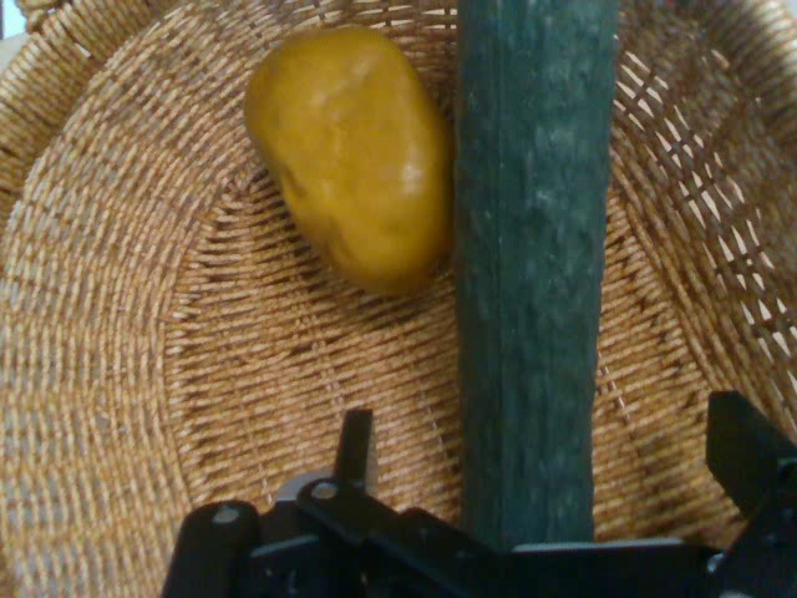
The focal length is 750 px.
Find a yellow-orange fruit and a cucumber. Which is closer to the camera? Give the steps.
Yellow-orange fruit: pixel (355, 155), depth ~ 21.4 cm
Cucumber: pixel (536, 249), depth ~ 18.1 cm
Depths: 18.1 < 21.4
Closer: cucumber
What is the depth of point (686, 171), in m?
0.219
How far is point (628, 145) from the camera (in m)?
0.234
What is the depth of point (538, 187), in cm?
17.9
